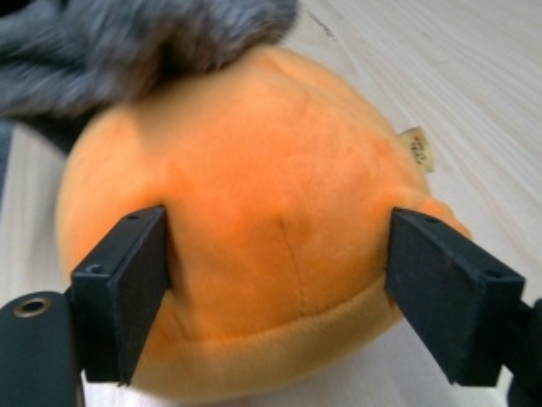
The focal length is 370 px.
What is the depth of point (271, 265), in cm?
9.1
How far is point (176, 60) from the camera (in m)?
0.106
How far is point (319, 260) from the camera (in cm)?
9.2
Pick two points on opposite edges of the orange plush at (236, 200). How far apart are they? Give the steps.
Actual size ≈ 9.2 cm
Edges: (167, 83), (331, 362)
Size in the image = √((331 - 167)² + (362 - 83)²) = 324 px
